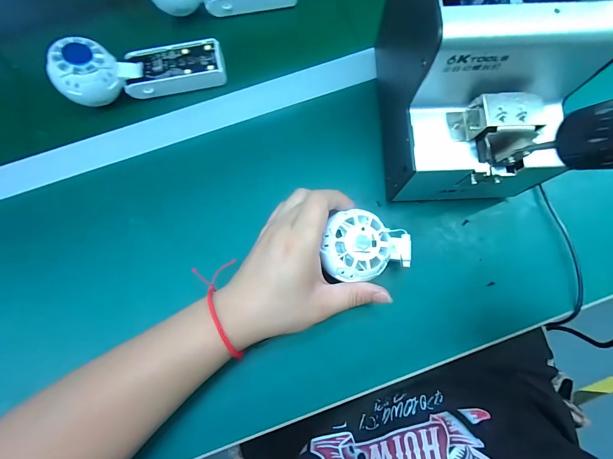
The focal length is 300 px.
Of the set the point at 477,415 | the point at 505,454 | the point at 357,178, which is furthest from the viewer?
the point at 357,178

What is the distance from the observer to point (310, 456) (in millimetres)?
286

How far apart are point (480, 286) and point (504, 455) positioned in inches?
5.31

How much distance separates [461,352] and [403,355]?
0.053 metres

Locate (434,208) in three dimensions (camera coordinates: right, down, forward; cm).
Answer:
(13.0, -2.1, 30.7)

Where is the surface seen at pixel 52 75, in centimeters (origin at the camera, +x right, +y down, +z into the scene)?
(-25.3, -15.4, 30.3)

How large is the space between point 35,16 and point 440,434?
141.9cm

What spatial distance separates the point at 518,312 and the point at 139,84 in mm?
450

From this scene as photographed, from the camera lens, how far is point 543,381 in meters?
0.405

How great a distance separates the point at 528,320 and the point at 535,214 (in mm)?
107

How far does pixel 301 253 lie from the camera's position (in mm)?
228

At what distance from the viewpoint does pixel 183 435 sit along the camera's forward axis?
0.857 feet

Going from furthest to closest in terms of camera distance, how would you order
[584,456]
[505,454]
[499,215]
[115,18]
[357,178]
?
1. [115,18]
2. [357,178]
3. [499,215]
4. [505,454]
5. [584,456]

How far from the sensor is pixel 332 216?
0.842 ft

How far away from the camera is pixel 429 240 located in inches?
11.85

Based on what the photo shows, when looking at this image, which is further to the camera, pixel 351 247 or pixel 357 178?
pixel 357 178

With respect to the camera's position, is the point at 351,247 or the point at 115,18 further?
the point at 115,18

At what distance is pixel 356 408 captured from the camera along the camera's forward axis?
1.100 ft

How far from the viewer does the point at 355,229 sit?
24.6cm

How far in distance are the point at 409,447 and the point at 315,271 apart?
0.633ft

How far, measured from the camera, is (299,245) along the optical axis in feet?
0.748

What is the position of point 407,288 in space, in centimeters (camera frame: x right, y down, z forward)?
(9.7, 5.8, 29.2)
